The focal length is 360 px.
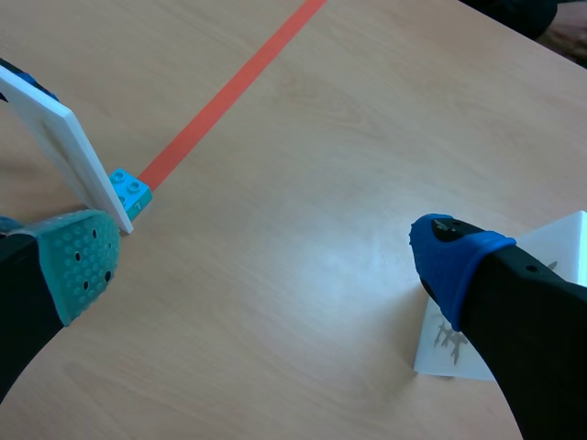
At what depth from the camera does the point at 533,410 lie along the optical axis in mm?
69

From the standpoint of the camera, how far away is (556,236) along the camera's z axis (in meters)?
0.273

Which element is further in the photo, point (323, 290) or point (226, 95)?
point (226, 95)

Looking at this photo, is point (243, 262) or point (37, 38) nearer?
point (243, 262)

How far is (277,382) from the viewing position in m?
0.281

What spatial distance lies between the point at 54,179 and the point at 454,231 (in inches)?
13.21

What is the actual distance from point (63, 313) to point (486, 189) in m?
0.410

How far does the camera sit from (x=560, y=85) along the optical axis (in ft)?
1.625

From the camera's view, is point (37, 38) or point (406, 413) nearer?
point (406, 413)

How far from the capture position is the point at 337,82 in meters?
0.416

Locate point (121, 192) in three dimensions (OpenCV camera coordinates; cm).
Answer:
(-14.7, -2.1, 29.6)

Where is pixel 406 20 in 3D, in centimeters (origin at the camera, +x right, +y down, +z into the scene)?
(14.7, -27.0, 48.4)

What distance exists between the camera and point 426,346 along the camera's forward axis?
11.78 inches

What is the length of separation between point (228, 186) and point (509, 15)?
615mm

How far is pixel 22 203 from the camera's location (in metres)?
0.296

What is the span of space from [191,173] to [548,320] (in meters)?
0.314

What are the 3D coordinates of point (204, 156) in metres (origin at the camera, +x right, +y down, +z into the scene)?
(-0.091, -0.060, 0.345)

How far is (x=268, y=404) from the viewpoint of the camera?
0.274 meters

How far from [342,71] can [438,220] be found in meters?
0.368

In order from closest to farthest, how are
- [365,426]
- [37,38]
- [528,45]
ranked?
[365,426] → [37,38] → [528,45]

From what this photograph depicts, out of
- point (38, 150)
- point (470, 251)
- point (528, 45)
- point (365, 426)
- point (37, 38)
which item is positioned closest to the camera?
point (470, 251)

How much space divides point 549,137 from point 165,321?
1.612 ft

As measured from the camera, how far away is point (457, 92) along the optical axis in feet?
1.471
